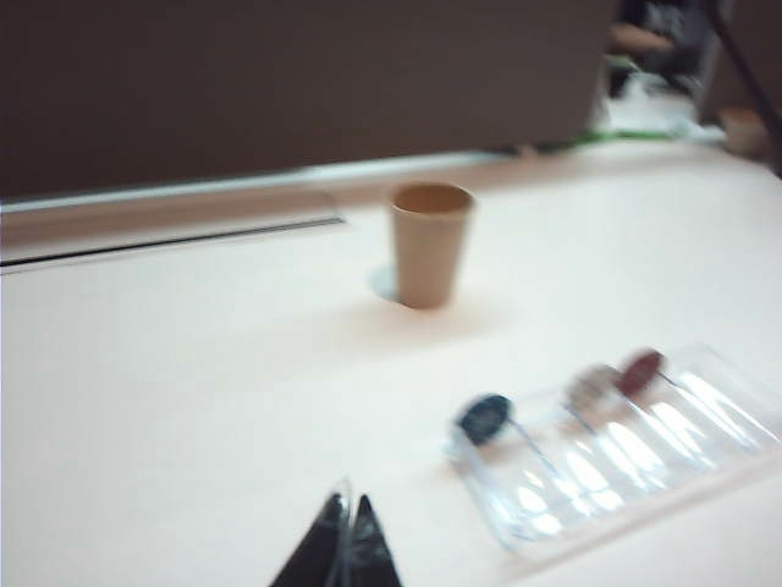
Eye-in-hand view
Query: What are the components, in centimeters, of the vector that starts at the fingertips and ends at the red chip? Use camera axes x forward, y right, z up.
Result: 27.9, 16.9, -1.5
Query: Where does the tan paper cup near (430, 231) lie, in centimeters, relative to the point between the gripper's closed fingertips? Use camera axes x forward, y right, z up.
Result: 32.6, 3.2, 8.6
